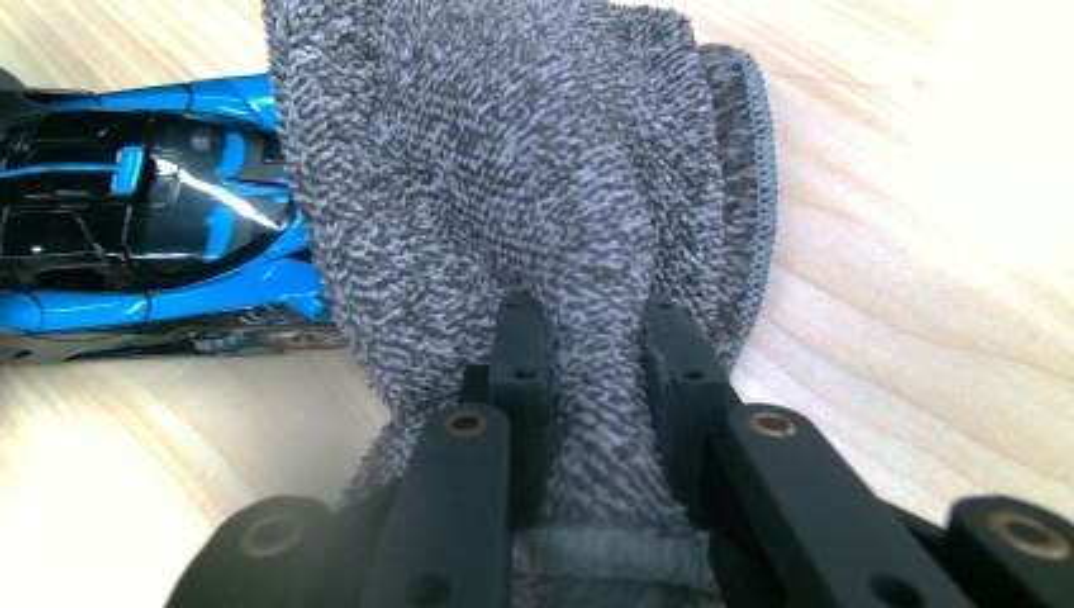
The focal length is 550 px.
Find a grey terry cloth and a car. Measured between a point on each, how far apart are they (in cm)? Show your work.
Grey terry cloth: pixel (528, 145), depth ≈ 9.5 cm
Car: pixel (158, 259), depth ≈ 11.5 cm
Offset in the image plane ≈ 8.0 cm
Depth offset = 11.5 - 9.5 = 2.0 cm
Distance = sqrt(offset in the image plane^2 + depth offset^2) = sqrt(8.0^2 + 2.0^2) = 8.2 cm
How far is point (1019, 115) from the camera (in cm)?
14.4
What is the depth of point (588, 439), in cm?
7.8
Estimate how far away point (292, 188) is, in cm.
9.5
